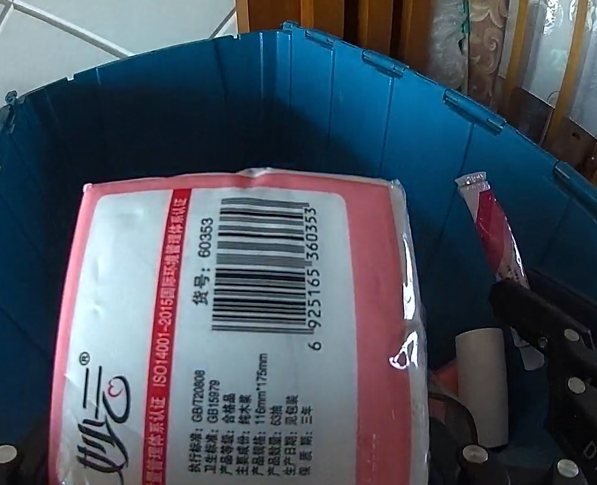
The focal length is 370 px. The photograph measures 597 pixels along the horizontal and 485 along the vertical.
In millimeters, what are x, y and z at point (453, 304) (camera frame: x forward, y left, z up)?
(346, -160, -58)

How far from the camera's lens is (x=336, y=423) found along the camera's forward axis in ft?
0.224

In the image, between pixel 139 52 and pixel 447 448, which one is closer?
pixel 447 448

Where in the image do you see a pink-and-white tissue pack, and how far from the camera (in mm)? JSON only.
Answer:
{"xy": [238, 382], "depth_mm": 69}

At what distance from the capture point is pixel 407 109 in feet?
1.115

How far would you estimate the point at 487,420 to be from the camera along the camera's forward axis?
0.804ft

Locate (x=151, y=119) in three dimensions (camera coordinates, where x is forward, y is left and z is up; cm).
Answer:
(45.1, 19.3, 17.2)

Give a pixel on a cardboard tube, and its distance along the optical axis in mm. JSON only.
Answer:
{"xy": [482, 382], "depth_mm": 261}

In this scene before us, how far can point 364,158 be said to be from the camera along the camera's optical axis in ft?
1.381

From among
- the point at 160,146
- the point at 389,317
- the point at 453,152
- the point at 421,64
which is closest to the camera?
the point at 389,317

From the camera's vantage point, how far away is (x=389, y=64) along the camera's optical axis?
340 mm

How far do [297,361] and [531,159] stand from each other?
0.262m

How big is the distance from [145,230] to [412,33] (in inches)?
38.27

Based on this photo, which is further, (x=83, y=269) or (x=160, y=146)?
(x=160, y=146)

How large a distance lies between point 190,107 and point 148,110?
0.060 metres

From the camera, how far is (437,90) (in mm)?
299

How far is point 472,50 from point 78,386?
1.230 meters

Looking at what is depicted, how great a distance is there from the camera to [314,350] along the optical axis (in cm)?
7.4

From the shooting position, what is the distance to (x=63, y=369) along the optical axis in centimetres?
6.5

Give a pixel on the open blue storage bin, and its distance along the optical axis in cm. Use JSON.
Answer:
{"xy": [297, 102], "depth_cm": 49.9}
